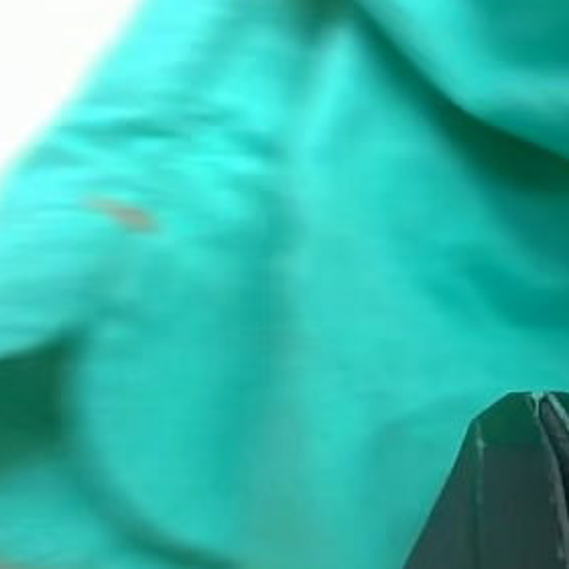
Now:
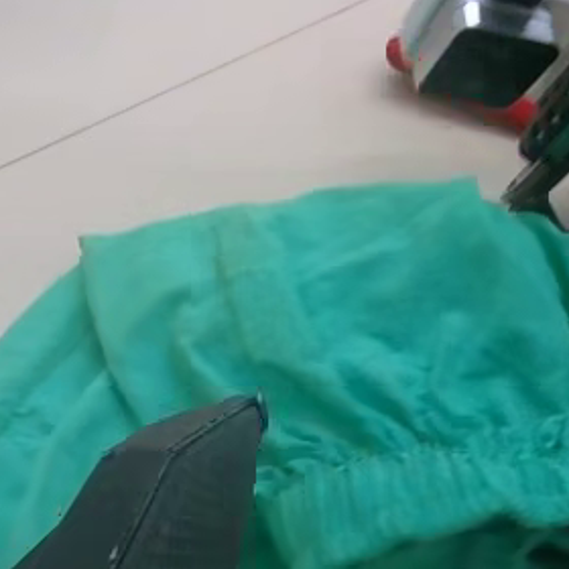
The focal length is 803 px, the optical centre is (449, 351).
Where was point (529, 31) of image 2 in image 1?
out of view
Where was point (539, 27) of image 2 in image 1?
out of view
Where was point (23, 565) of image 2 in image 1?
on the gripper
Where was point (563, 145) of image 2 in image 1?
out of view
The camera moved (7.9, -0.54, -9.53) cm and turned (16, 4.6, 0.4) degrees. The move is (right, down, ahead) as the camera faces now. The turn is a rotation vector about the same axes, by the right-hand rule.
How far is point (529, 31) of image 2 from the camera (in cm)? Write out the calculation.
In image 1: out of view, so can't triangulate
Depth ≈ 26.0 cm
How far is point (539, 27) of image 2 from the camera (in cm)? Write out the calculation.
In image 1: out of view, so can't triangulate
Depth ≈ 26.2 cm
